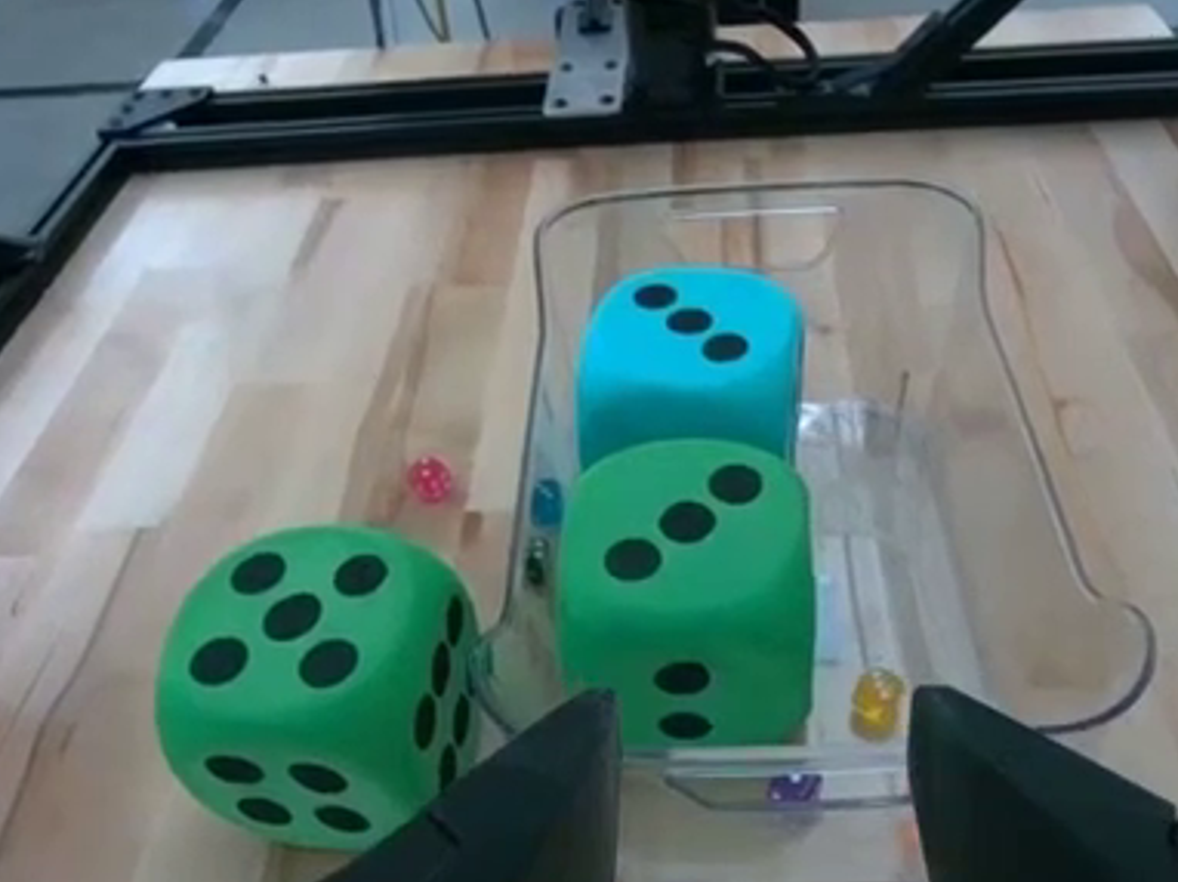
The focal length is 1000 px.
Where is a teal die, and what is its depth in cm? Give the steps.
Location: (689, 368)
Endpoints: (578, 369), (800, 359)
Size in the image = √((800 − 578)² + (369 − 359)²) = 222 px
Actual size ≈ 8.0 cm
Distance from the camera = focal length × actual size / size in the image = 1000 × 8.0 / 222 = 36.0 cm
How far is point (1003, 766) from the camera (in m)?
0.09
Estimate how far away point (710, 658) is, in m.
0.29
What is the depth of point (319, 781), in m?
0.29
